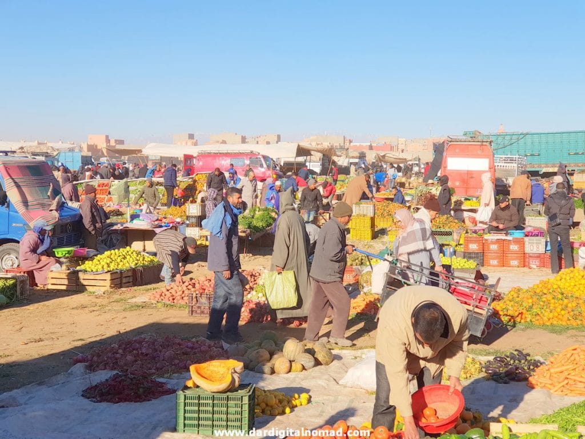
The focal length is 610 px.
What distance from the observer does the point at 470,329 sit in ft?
24.7

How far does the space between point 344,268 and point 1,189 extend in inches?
323

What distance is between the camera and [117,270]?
11945 mm

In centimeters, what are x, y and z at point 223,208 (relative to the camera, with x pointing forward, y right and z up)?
(796, -89, 14)

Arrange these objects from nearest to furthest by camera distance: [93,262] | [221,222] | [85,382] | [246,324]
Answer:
[85,382] < [221,222] < [246,324] < [93,262]

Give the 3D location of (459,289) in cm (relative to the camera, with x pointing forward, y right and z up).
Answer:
(805, 219, -92)

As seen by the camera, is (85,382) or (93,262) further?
(93,262)

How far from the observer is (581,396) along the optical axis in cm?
593

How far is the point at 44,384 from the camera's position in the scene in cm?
638

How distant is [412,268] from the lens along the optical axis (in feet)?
25.6

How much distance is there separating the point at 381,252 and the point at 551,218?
403 centimetres

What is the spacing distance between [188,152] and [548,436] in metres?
29.5

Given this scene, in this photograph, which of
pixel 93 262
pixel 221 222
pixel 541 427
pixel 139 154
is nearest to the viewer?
pixel 541 427

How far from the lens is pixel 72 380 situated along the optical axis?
6395mm

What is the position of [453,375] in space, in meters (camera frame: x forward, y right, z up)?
(4.27, 1.12, -1.09)

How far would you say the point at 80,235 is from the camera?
44.8 feet

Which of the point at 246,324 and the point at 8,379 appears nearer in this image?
the point at 8,379

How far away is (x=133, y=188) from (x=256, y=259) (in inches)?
440

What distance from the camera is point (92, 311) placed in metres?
10.4

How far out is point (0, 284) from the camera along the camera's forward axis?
10.7 m

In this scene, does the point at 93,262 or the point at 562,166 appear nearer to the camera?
the point at 93,262

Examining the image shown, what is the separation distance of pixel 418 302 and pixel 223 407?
1.97 meters

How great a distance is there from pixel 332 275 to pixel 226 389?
10.1 ft
